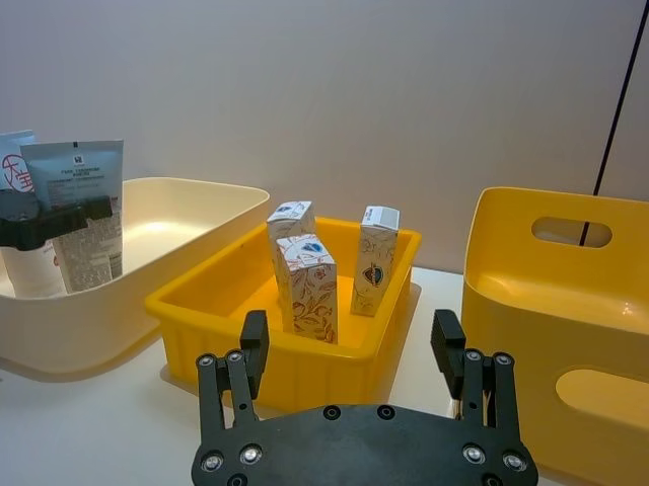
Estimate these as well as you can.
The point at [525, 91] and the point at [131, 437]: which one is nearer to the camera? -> The point at [131, 437]
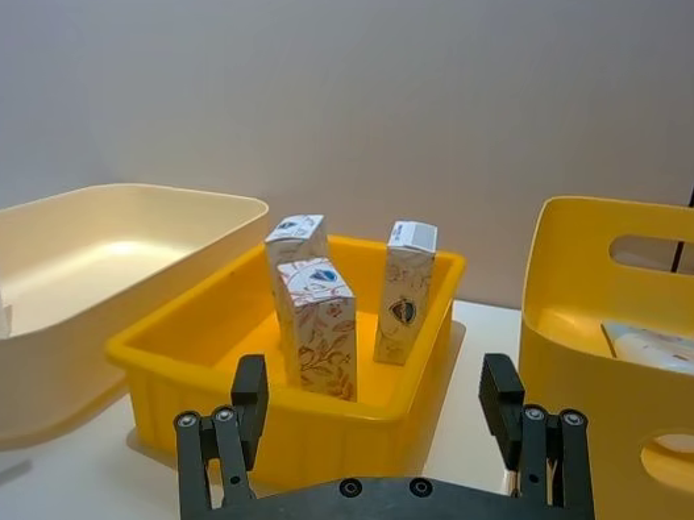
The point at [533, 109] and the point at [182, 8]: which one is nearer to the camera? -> The point at [533, 109]
